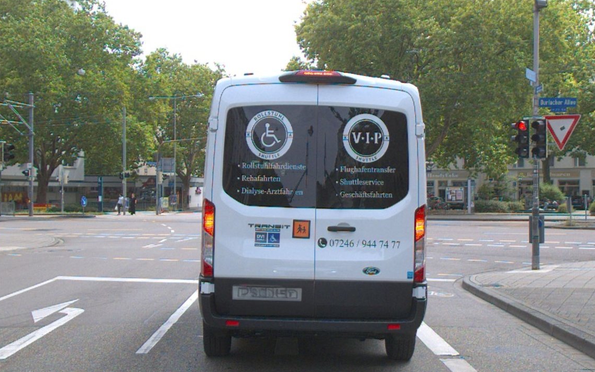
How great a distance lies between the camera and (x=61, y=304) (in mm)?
12416

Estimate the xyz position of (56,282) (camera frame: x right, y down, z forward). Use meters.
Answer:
(-4.56, 1.73, 16.09)

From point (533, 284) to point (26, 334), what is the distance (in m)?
8.14

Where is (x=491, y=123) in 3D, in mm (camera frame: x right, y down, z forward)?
(15539, -4738, 67509)

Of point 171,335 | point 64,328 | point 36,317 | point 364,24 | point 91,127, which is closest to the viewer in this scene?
point 171,335

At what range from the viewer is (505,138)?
73103mm

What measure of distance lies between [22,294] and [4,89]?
64652mm

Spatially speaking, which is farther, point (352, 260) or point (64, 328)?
point (64, 328)

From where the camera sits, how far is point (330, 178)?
7.10m

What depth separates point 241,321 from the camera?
7006 millimetres

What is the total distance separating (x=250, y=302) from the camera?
671cm

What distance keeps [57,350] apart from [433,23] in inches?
2020

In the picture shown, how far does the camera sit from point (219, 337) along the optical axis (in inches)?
288

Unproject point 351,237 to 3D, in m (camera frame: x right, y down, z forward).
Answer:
(0.45, 0.41, 7.10)

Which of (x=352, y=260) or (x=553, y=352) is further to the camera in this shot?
(x=553, y=352)

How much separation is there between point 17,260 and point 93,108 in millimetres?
59757

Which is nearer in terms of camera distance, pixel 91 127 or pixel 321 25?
pixel 321 25

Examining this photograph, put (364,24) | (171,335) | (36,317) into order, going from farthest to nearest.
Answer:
(364,24)
(36,317)
(171,335)

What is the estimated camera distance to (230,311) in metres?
6.89

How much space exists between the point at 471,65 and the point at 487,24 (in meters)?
3.06

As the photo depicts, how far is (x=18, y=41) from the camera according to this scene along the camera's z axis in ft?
245

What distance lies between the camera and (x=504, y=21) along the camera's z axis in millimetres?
58641

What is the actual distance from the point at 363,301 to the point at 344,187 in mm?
923
